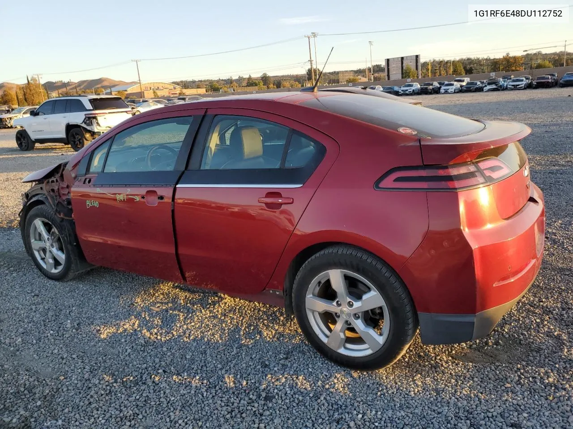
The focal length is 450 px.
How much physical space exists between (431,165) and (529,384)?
1372mm

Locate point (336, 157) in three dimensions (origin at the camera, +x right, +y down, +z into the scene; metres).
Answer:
(0.29, -0.34, 2.63)

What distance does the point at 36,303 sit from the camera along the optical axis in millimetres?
4039

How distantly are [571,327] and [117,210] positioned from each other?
3447 mm

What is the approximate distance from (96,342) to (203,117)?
1846mm

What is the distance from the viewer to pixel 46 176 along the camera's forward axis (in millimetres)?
4449

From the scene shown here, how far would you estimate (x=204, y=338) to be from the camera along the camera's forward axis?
3271 millimetres

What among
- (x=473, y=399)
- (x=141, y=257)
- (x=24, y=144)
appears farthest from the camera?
(x=24, y=144)

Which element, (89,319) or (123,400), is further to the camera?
(89,319)

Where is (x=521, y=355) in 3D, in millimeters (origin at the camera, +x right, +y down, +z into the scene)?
(1456, 874, 2785)

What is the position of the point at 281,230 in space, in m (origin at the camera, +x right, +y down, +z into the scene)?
(-0.03, 0.10, 2.81)

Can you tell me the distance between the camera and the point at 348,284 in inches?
107

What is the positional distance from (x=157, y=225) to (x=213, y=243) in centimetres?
55

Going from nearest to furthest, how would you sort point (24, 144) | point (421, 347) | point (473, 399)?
1. point (473, 399)
2. point (421, 347)
3. point (24, 144)

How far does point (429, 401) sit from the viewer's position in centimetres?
247

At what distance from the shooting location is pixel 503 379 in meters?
2.59

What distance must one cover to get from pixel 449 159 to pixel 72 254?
3.52 meters

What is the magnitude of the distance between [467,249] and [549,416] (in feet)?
3.11

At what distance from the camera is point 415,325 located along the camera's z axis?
8.39 feet

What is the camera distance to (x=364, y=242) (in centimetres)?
249

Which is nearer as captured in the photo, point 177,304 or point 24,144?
point 177,304

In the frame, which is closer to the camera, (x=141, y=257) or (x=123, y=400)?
(x=123, y=400)

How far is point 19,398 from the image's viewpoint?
8.99 feet
